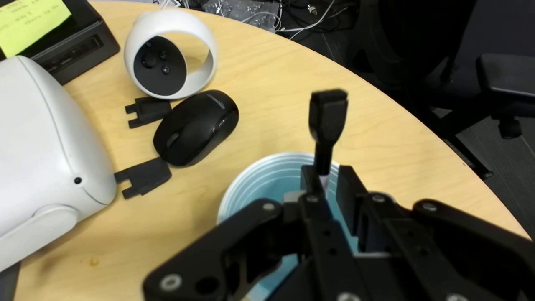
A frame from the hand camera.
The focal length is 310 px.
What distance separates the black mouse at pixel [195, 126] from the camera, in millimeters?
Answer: 304 mm or so.
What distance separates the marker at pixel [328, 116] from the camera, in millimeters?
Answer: 149 mm or so.
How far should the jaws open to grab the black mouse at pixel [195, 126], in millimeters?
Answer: About 59 mm.
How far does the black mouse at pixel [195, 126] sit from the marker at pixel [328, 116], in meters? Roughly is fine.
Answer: About 0.19 m.
